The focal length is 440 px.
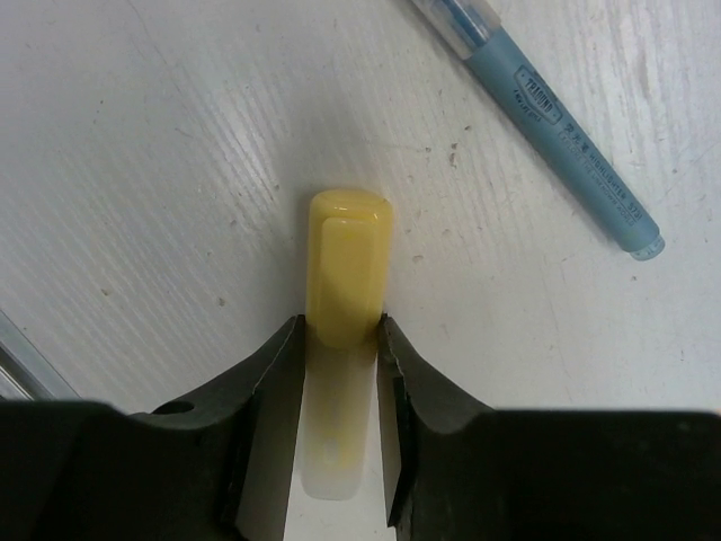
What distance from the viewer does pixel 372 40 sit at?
0.367 ft

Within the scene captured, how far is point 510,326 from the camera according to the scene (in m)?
0.15

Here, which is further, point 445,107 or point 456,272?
point 456,272

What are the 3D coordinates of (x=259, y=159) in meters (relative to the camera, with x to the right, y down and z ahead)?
(-0.029, -0.033, 0.125)

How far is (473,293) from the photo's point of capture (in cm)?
14.3

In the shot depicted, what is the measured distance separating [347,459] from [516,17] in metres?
0.14

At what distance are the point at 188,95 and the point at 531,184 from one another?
0.10 metres

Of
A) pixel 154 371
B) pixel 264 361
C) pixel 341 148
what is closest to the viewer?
pixel 264 361

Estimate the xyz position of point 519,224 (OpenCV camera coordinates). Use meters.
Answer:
(0.048, -0.016, 0.133)

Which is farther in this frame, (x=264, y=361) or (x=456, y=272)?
(x=456, y=272)

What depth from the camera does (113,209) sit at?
0.429 ft

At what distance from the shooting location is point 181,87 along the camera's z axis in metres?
0.12

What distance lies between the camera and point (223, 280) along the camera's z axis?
14.1 centimetres

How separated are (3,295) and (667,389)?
0.23 meters

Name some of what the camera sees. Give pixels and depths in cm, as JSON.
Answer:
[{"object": "blue pen", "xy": [563, 113], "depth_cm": 11.4}, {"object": "yellow highlighter", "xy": [349, 265], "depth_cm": 12.3}]

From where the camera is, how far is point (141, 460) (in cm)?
4.1

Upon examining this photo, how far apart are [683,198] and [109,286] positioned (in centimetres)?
18.0

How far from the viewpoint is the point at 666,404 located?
163 mm
